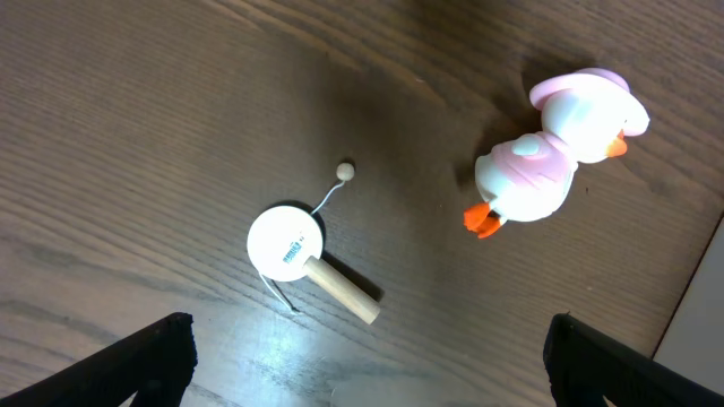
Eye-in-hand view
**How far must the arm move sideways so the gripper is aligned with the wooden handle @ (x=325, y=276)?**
About 2.6 centimetres left.

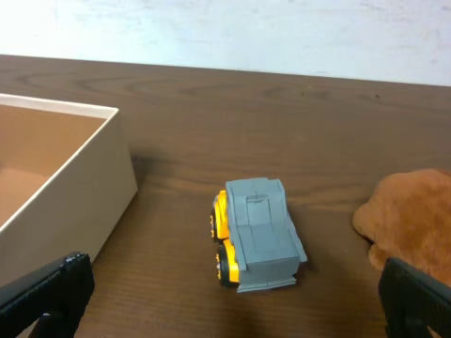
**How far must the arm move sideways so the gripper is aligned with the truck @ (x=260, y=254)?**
About 1.9 centimetres right.

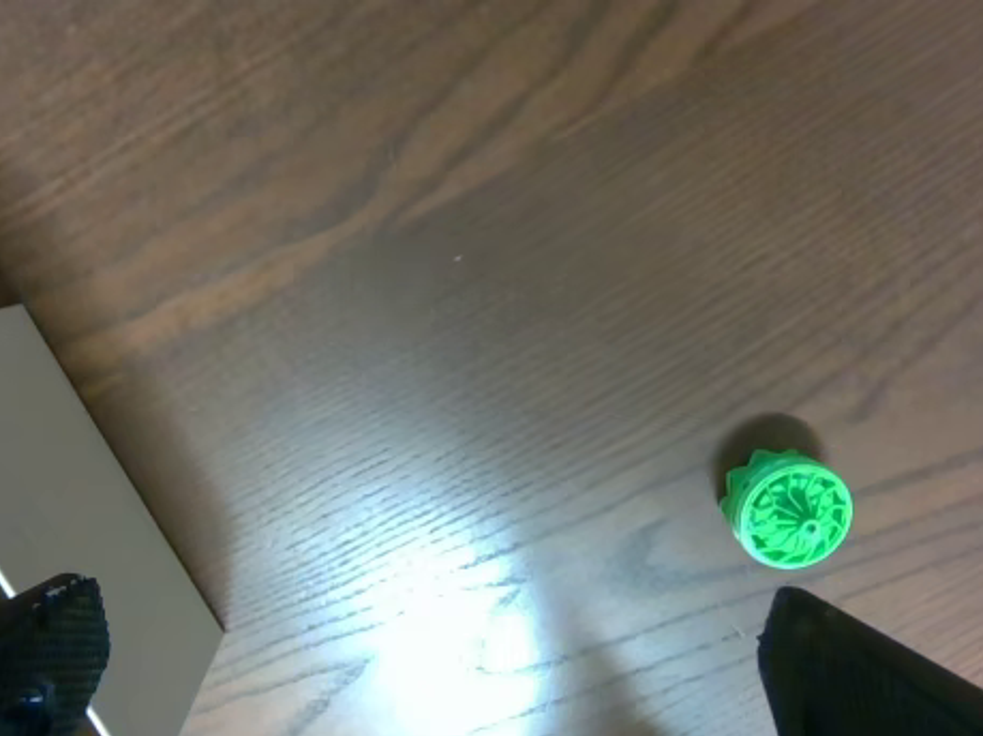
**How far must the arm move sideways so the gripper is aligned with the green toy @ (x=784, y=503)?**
About 16.0 centimetres right.

